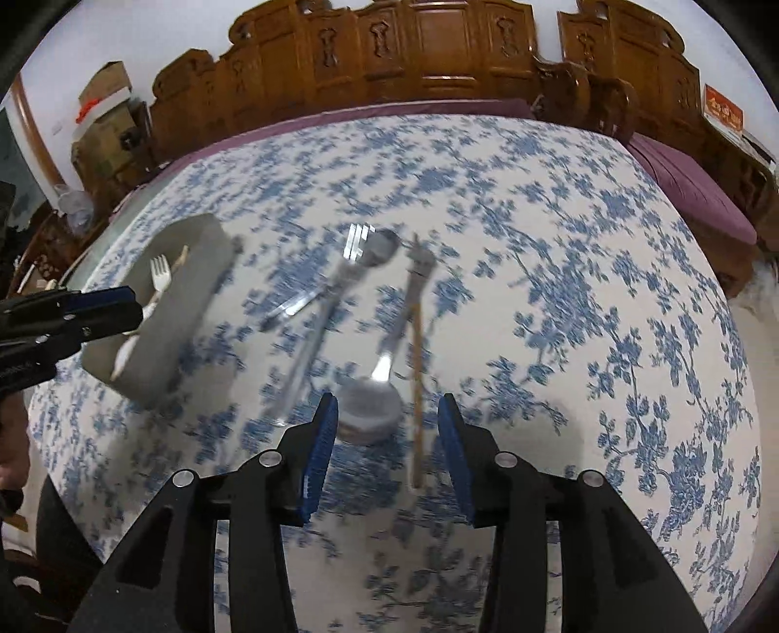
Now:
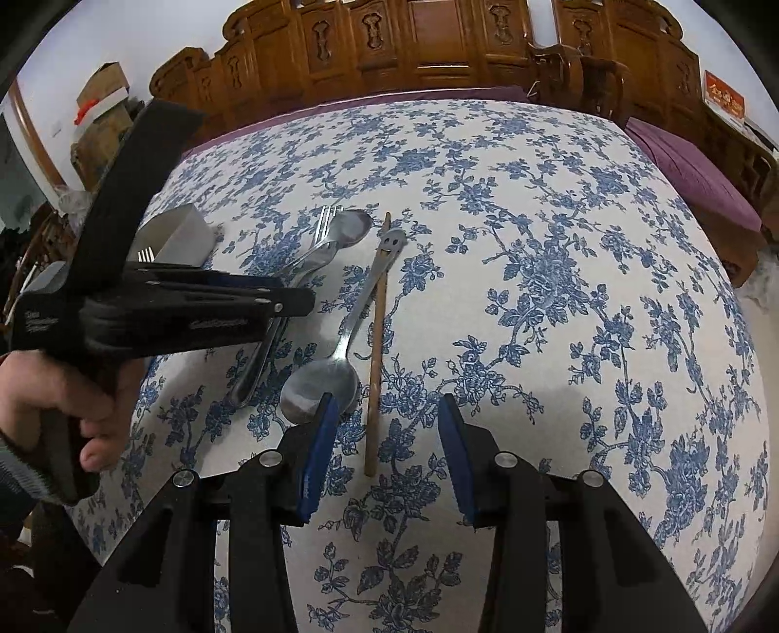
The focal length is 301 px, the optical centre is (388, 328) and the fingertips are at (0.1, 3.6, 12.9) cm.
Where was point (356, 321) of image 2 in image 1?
[395, 342]
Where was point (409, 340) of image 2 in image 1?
[446, 361]
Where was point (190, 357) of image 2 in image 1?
[217, 373]
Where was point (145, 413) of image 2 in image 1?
[169, 428]
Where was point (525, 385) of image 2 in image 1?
[551, 401]
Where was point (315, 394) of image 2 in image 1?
[362, 413]
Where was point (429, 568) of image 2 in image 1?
[473, 568]
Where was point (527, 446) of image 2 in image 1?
[553, 455]
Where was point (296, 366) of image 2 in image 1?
[335, 385]
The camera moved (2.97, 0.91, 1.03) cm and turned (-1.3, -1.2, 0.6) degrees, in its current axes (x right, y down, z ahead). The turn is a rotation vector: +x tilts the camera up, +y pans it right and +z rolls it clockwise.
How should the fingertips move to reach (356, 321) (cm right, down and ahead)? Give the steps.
Same point in image 1: (395, 342)
Lens distortion: small
With the camera's turn undone = (395, 342) rotated by (1.3, 1.2, -0.6) degrees = (401, 335)
Parallax in x = 401 - 356 = 45 px
Pixels from centre = 401 - 388 = 13 px
Depth = (focal length * move right - pixels from centre * move ahead) / parallax = (301 * 2.97 - 13 * 1.03) / 45 = (893.97 - 13.39) / 45 = 880.58 / 45 = 19.6 cm
Right of the camera = (x - centre x) * depth / focal length = (356 - 388) * 19.6 / 301 = -2.1 cm
Down from the camera = (y - centre y) * depth / focal length = (321 - 328) * 19.6 / 301 = -0.5 cm
Offset = (right, down, depth) - fingertips = (-2.1, -0.5, 19.6) - (0.1, 3.6, 12.9) = (-2.2, -4.1, 6.7) cm
Would closing now pinch that exact spot? no
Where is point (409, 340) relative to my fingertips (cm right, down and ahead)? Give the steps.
Same point in image 1: (446, 361)
Lens distortion: small
With the camera's turn undone = (446, 361) rotated by (1.3, 1.2, -0.6) degrees = (453, 354)
Parallax in x = 453 - 409 = 44 px
Pixels from centre = 453 - 388 = 65 px
Depth = (focal length * move right - pixels from centre * move ahead) / parallax = (301 * 2.97 - 65 * 1.03) / 44 = (893.97 - 66.95) / 44 = 827.02 / 44 = 18.8 cm
Right of the camera = (x - centre x) * depth / focal length = (409 - 388) * 18.8 / 301 = 1.3 cm
Down from the camera = (y - centre y) * depth / focal length = (340 - 328) * 18.8 / 301 = 0.7 cm
Offset = (right, down, depth) - fingertips = (1.3, 0.7, 18.8) - (0.1, 3.6, 12.9) = (1.2, -2.9, 5.9) cm
Would closing now pinch that exact spot? no
